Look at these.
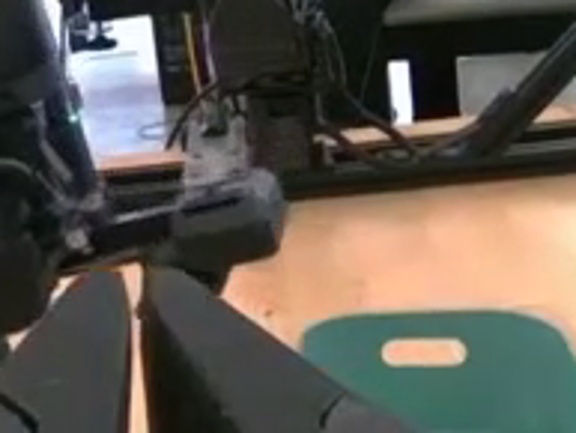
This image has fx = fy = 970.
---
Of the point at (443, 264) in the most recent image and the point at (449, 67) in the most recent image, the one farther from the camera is the point at (449, 67) in the most recent image.
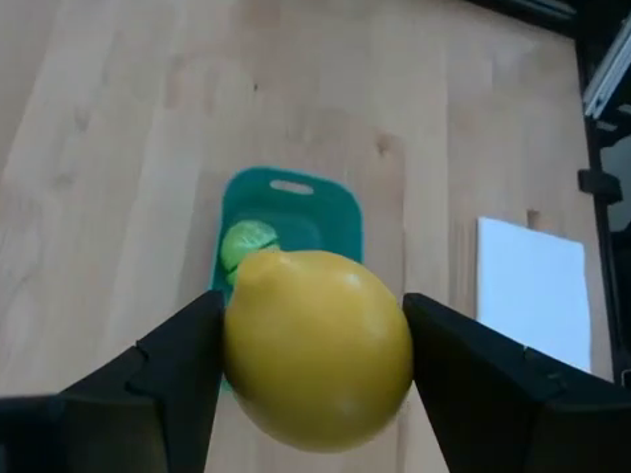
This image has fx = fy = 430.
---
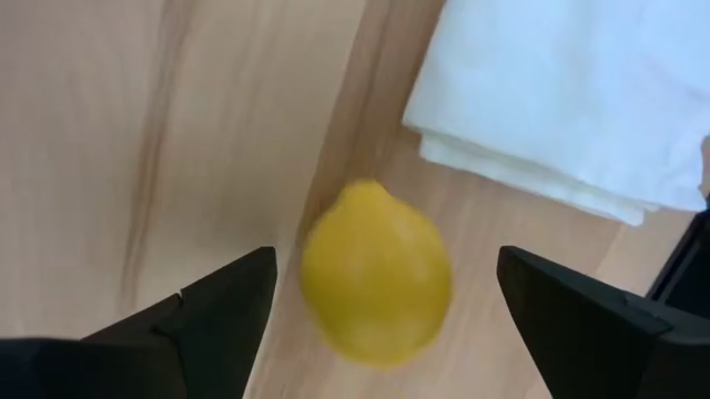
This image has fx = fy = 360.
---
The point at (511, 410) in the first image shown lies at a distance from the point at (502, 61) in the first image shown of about 763 millimeters.
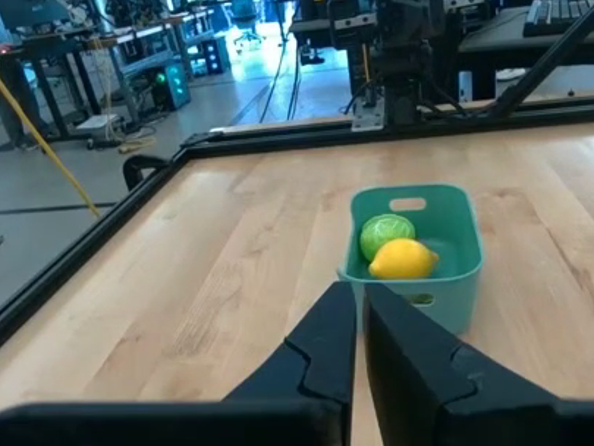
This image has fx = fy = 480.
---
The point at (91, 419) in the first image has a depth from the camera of 70 millimeters.
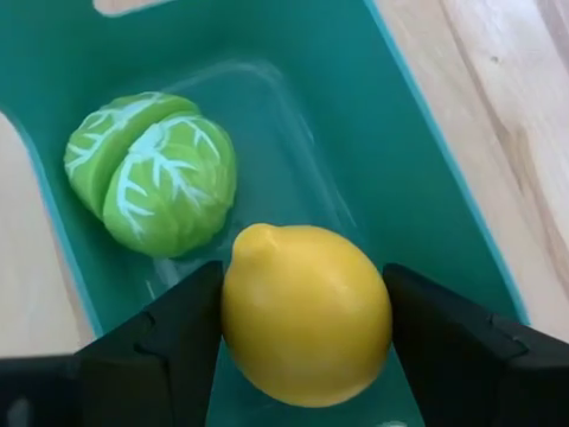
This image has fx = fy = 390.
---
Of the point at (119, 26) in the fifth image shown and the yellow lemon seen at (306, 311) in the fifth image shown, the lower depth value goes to the yellow lemon seen at (306, 311) in the fifth image shown.
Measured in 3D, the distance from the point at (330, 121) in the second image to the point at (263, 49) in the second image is 94 millimeters.
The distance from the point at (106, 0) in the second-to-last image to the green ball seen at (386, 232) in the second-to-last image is 4536 millimeters.
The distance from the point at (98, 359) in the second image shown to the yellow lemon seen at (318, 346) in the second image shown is 263 millimeters.
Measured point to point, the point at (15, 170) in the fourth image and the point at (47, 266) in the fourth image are 4230 millimeters apart.
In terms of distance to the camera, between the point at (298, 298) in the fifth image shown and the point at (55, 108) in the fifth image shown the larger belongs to the point at (55, 108) in the fifth image shown.
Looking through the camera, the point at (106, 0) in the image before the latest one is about 4140 millimeters away.
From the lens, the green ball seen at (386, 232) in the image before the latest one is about 404 millimeters away.
